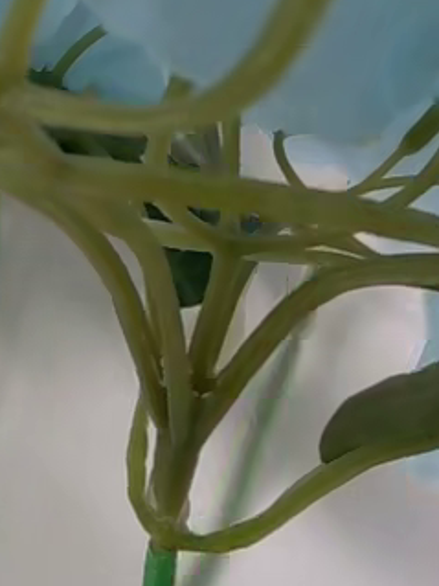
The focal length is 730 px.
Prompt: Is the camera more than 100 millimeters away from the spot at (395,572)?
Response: yes

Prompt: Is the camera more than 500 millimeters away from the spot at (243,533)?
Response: no

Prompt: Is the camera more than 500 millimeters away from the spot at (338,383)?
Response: no

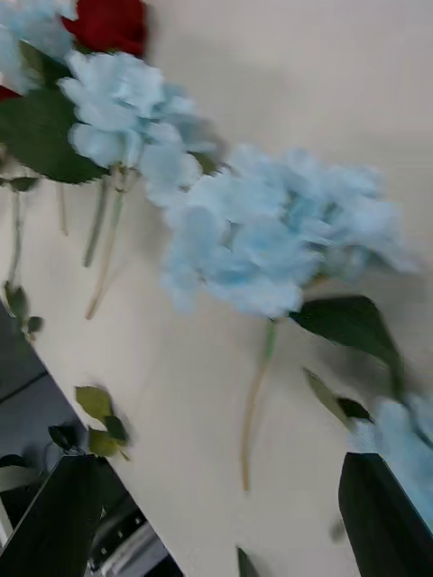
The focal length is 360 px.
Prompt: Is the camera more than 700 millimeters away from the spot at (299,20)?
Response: no

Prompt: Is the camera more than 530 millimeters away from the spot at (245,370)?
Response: no

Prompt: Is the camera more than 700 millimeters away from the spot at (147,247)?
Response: no

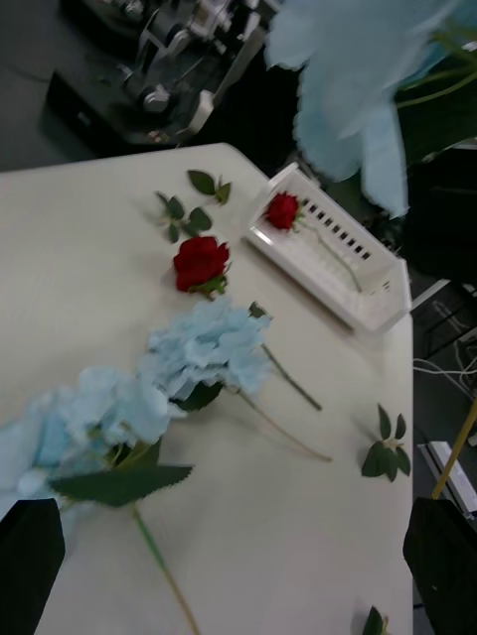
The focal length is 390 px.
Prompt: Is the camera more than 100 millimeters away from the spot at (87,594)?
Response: yes

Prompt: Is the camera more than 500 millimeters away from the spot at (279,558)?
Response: no

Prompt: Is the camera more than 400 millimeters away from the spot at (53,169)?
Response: yes

